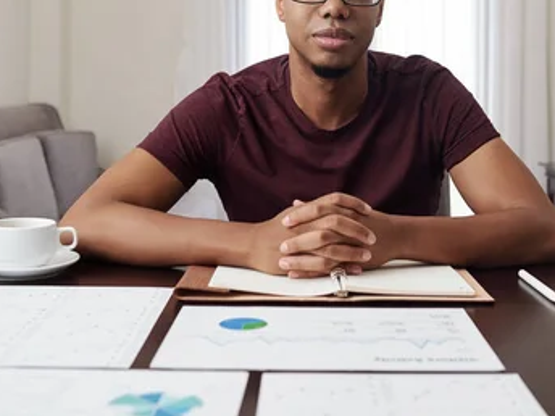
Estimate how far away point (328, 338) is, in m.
0.852
